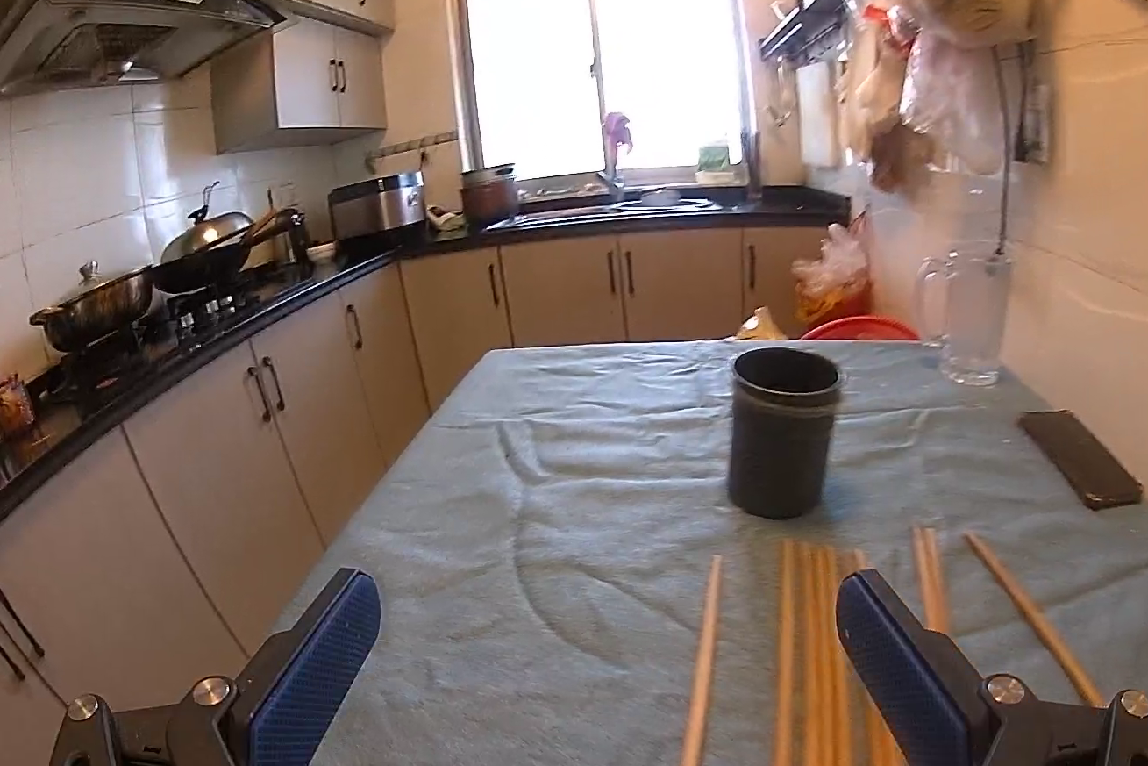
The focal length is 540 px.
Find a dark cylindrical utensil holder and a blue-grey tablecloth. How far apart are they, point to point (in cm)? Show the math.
Dark cylindrical utensil holder: at (781, 443), depth ~ 33.9 cm
Blue-grey tablecloth: at (527, 588), depth ~ 32.6 cm
Difference across the image ~ 18.7 cm
Depth difference = 33.9 - 32.6 = 1.3 cm
Distance = sqrt(difference across the image**2 + depth difference**2) = sqrt(18.7**2 + 1.3**2) = 18.7 cm
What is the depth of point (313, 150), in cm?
179.8
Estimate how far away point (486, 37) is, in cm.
181.5
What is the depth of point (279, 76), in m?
1.174
